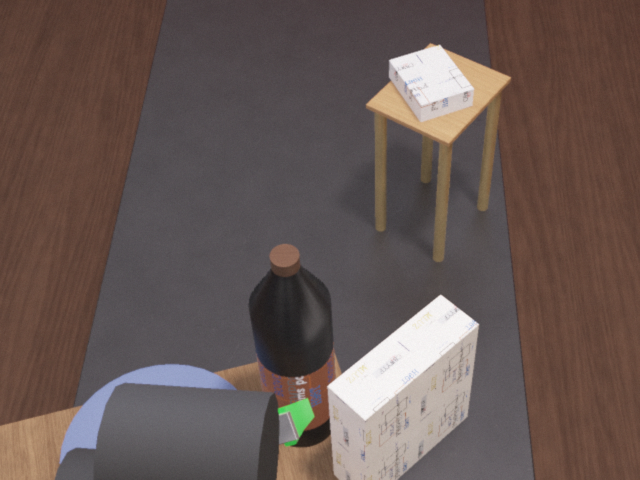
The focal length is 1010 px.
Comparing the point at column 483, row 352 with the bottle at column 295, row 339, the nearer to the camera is the bottle at column 295, row 339.
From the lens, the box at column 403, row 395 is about 106 centimeters away.
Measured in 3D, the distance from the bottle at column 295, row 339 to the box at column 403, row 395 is 13 centimeters.
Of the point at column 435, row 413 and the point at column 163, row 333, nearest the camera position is the point at column 435, row 413.
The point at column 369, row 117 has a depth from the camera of 160 centimeters.
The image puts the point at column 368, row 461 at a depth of 109 centimeters.
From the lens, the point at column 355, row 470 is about 113 centimeters away.
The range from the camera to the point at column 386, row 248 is 142 centimeters.
